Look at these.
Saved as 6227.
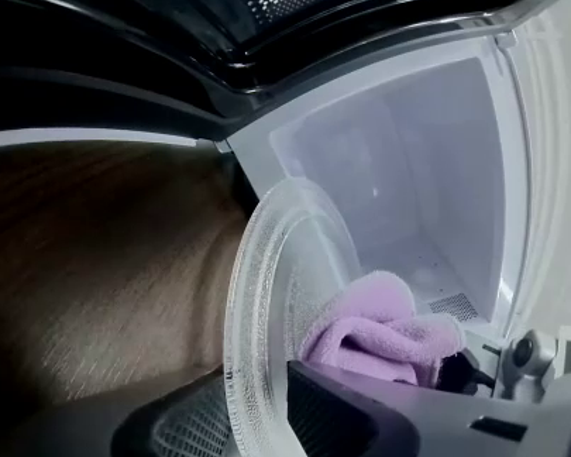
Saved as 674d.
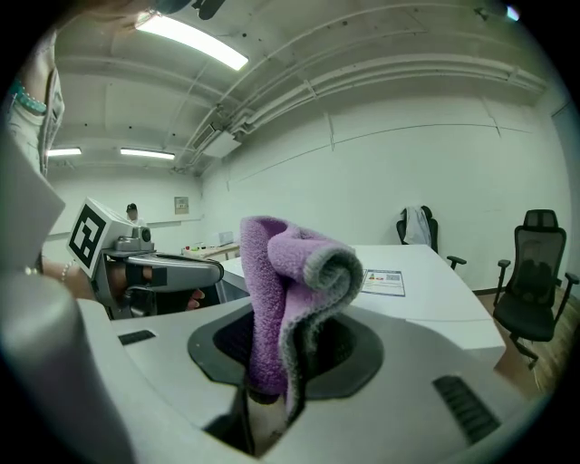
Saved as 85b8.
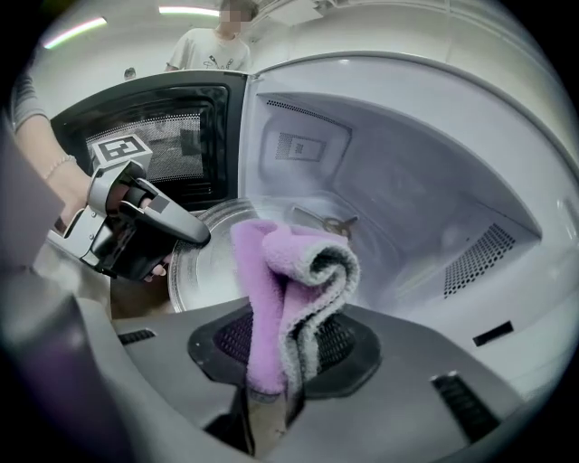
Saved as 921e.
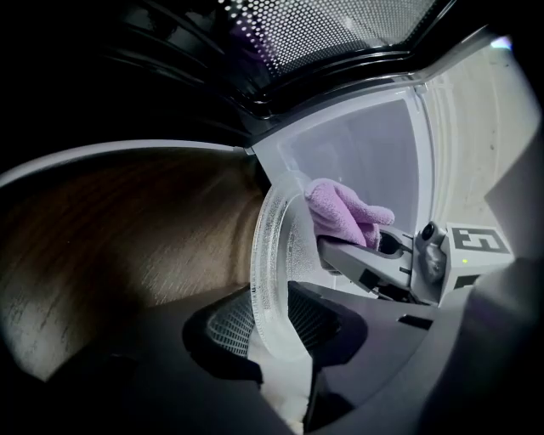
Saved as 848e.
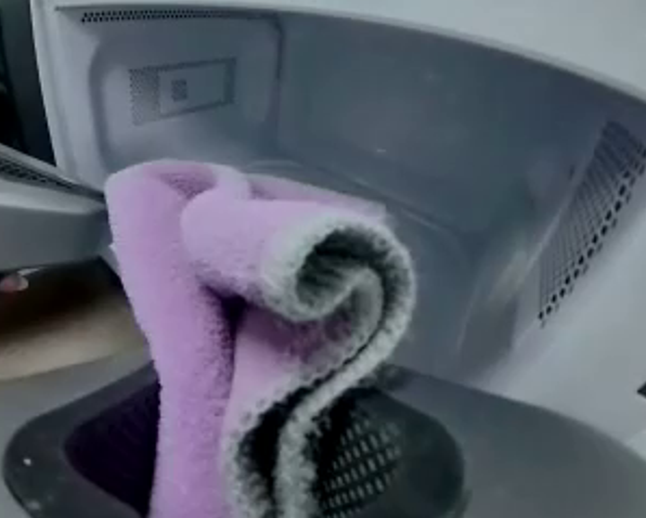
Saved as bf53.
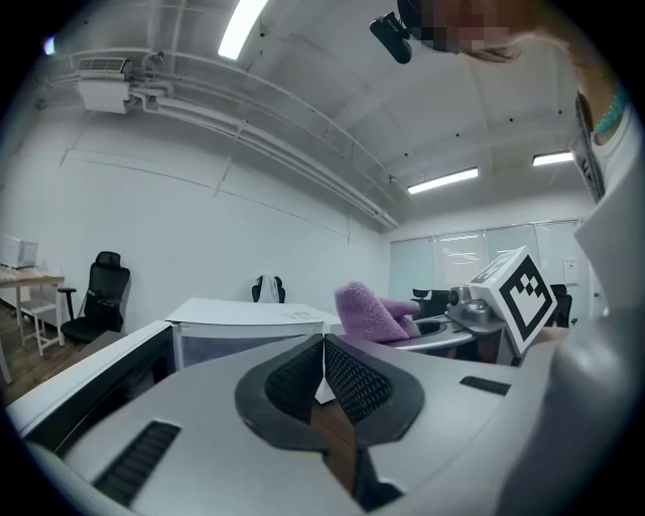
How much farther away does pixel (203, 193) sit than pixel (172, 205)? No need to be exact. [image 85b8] approx. 4 inches
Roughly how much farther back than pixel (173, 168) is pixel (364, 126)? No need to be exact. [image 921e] approx. 7 inches
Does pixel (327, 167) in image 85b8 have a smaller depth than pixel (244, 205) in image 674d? yes
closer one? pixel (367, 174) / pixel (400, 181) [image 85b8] pixel (400, 181)
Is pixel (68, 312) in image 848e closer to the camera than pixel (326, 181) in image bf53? yes
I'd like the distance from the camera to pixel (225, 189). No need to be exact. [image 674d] approx. 130 inches
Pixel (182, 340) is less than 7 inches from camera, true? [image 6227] yes
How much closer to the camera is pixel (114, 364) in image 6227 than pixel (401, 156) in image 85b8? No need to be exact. 6 inches
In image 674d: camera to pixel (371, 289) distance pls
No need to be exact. approx. 5 inches
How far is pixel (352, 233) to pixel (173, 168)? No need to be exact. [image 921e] approx. 6 inches
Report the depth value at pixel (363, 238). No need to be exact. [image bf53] approx. 138 inches
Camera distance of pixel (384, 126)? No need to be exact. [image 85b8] approx. 7 inches
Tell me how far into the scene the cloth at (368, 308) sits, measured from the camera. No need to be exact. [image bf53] approx. 5 inches
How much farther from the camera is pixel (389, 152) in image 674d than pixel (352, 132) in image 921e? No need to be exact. 42 inches
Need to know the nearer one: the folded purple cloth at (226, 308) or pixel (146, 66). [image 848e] the folded purple cloth at (226, 308)
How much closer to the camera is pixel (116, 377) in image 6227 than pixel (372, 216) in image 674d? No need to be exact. 59 inches
